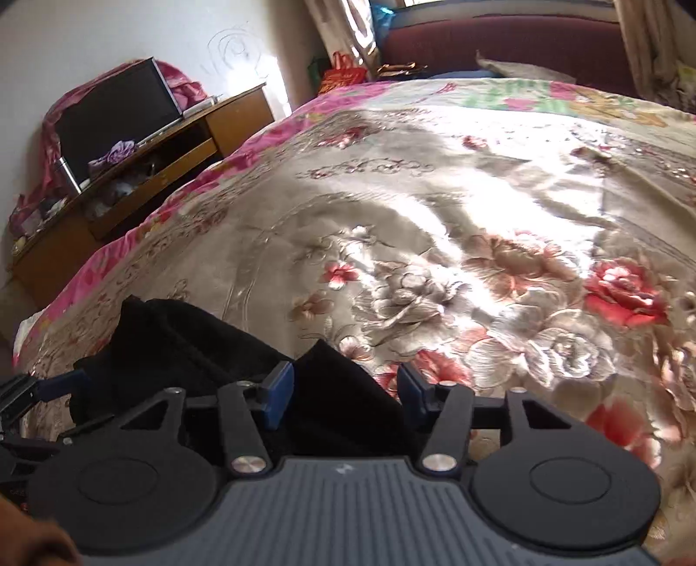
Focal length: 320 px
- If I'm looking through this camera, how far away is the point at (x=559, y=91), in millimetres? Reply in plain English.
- The z-distance from the camera to the point at (x=559, y=91) is 601 millimetres.
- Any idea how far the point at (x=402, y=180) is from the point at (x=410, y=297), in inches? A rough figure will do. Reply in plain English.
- A string stretched from the point at (x=402, y=180) to the point at (x=410, y=297) would measure 8 inches.
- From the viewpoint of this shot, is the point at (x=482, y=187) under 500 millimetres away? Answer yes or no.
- yes
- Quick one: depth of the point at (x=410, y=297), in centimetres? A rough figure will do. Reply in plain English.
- Measured from the camera, the point at (x=410, y=297) is 26 centimetres away.
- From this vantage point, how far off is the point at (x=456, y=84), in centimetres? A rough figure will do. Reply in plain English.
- The point at (x=456, y=84) is at a depth of 80 centimetres.
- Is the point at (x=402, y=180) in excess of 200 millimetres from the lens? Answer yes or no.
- yes
